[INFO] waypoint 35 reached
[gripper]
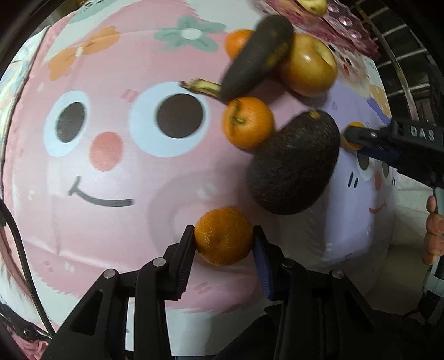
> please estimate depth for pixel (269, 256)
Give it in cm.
7.8 cm
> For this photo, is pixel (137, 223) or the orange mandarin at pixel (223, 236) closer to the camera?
The orange mandarin at pixel (223, 236)
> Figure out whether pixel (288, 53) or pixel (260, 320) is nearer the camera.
Pixel (288, 53)
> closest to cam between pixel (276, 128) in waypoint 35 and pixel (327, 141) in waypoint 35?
Pixel (327, 141) in waypoint 35
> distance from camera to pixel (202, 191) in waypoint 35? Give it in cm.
13.6 cm
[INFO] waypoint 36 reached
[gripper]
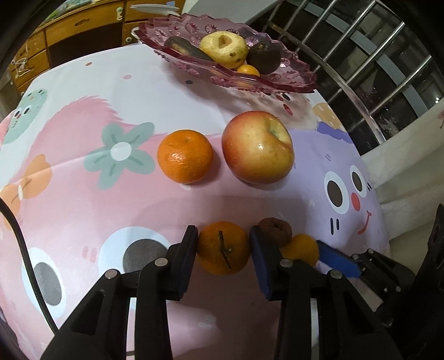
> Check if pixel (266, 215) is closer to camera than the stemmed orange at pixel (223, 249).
No
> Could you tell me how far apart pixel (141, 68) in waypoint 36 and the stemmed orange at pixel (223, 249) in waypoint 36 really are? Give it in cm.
26.2 cm
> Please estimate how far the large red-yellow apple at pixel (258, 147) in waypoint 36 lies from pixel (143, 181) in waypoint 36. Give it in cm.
9.7 cm
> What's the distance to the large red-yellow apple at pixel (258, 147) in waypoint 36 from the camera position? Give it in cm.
11.5 cm
